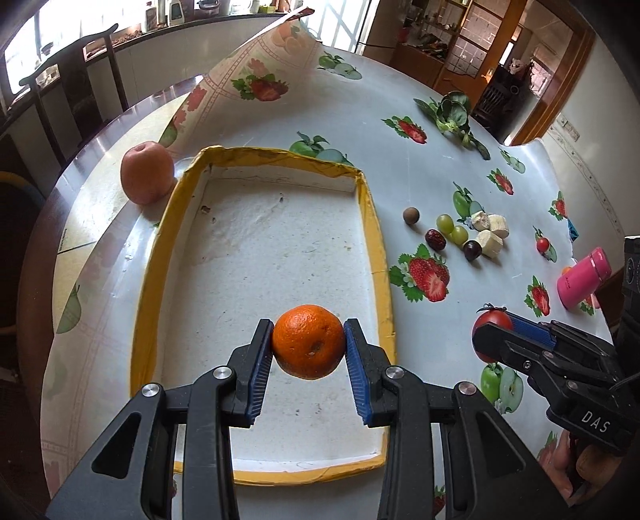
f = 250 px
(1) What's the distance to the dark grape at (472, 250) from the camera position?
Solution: 27.2 cm
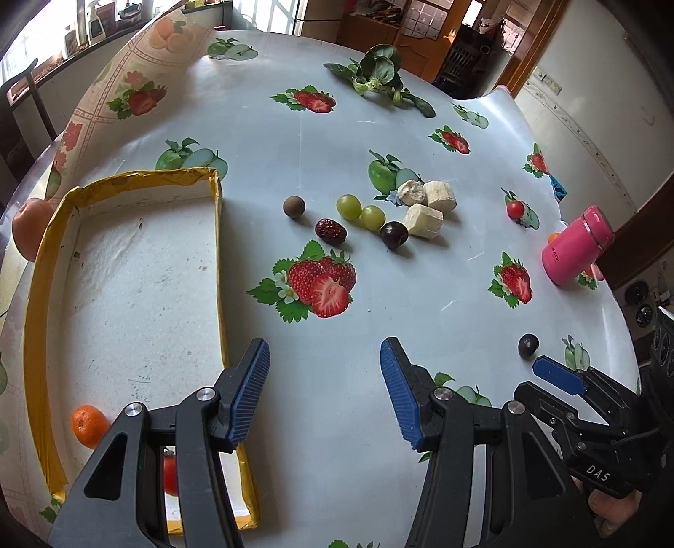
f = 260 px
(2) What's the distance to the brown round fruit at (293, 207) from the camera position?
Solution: 23.6 cm
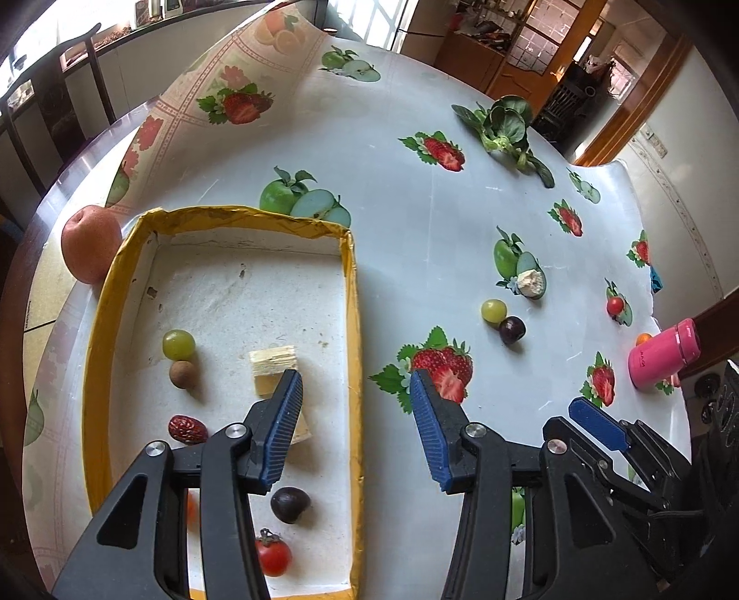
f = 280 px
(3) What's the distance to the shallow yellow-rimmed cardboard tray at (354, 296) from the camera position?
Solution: 20.1 cm
